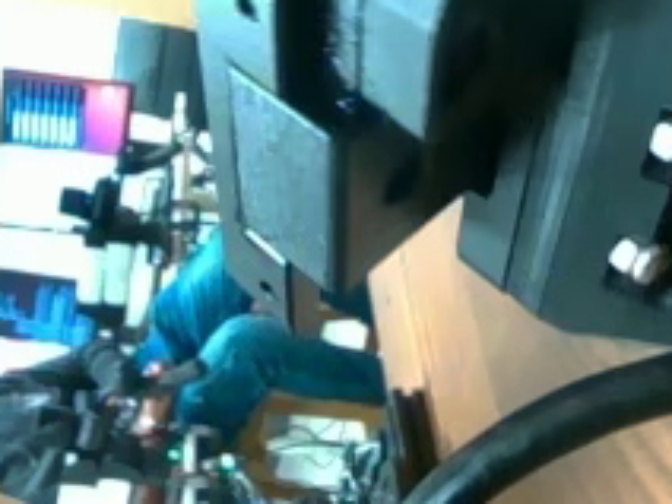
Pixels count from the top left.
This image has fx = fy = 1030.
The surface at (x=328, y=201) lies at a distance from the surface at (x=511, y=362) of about 39.8 cm.
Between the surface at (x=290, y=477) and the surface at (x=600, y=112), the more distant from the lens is the surface at (x=290, y=477).
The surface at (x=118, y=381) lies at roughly 188.6 cm from the camera.
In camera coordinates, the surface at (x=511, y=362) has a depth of 49.0 cm.
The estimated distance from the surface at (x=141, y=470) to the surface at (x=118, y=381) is 20.1 cm.
